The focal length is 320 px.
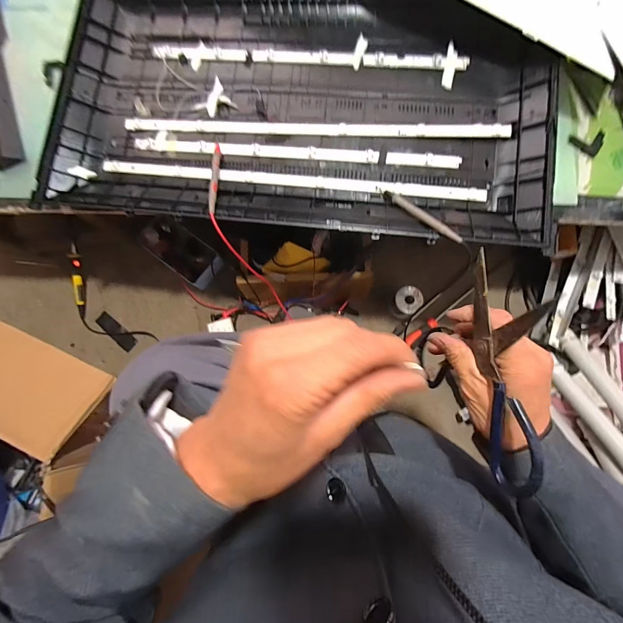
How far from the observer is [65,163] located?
0.49m

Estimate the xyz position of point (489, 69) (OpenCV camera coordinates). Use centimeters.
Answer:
(26.0, -35.2, 47.1)

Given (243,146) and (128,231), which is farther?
(128,231)

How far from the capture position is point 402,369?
0.581 ft

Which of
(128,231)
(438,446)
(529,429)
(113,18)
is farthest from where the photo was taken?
(128,231)

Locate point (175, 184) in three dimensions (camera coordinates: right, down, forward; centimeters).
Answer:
(-20.9, -19.5, 49.7)

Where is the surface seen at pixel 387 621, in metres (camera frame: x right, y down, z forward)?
(0.043, 0.176, 0.184)

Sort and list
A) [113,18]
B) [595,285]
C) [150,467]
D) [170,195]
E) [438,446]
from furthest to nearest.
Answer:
1. [595,285]
2. [113,18]
3. [170,195]
4. [438,446]
5. [150,467]

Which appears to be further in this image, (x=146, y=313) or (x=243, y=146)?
(x=146, y=313)

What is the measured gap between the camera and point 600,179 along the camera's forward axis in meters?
0.48

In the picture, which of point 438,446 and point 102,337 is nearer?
point 438,446

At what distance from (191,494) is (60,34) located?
785mm

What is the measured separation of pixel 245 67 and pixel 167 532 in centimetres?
60.8

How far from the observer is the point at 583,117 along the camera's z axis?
1.629 ft

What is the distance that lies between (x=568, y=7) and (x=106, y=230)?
88.3 centimetres

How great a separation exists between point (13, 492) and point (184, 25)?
76.2cm

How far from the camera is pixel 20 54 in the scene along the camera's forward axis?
542 millimetres

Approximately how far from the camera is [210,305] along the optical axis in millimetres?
764

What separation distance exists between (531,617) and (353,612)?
0.346 ft

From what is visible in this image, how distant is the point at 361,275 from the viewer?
65.0 cm

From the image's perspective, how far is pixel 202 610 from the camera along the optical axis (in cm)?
21.0

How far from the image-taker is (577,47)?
0.42 m

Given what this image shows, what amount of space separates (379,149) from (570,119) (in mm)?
304
